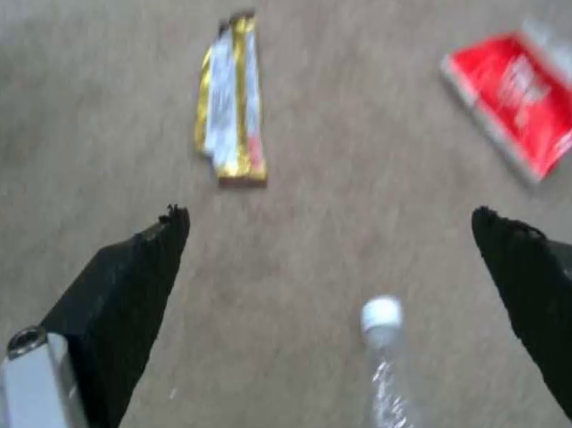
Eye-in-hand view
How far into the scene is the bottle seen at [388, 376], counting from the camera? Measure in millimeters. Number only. 276
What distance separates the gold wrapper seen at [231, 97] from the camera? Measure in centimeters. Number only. 39.4
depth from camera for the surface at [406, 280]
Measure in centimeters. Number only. 31.7
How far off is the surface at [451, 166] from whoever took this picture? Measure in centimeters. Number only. 38.8
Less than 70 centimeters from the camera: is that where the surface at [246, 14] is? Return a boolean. True
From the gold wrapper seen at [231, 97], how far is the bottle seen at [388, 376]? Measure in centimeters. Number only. 26.9
